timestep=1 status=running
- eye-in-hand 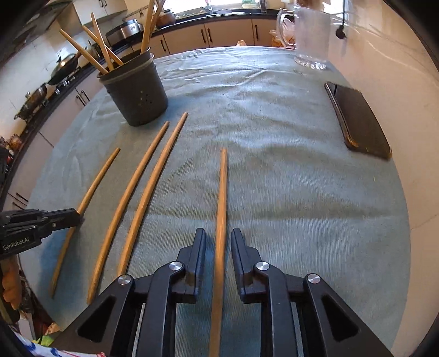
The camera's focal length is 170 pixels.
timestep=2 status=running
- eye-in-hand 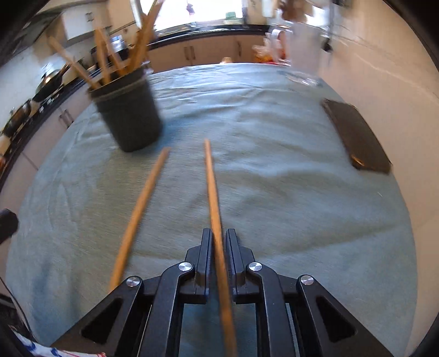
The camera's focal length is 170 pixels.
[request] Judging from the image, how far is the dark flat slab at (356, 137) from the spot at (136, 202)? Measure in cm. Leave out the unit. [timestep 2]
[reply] 29
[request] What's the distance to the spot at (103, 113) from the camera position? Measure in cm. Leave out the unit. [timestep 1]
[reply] 28
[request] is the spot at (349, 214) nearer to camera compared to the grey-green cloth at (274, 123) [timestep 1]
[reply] yep
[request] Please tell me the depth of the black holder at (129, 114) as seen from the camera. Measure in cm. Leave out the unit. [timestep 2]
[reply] 16
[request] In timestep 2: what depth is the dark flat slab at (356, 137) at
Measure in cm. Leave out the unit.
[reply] 17
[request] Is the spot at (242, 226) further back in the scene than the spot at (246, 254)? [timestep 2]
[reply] yep
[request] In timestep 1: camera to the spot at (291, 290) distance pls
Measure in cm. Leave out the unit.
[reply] 6
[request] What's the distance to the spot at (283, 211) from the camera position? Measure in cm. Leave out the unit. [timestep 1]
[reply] 13
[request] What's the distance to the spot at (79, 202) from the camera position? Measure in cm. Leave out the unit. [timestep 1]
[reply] 18
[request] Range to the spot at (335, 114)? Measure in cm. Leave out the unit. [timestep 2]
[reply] 20
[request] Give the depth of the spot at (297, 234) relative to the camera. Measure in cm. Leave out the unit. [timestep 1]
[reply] 12
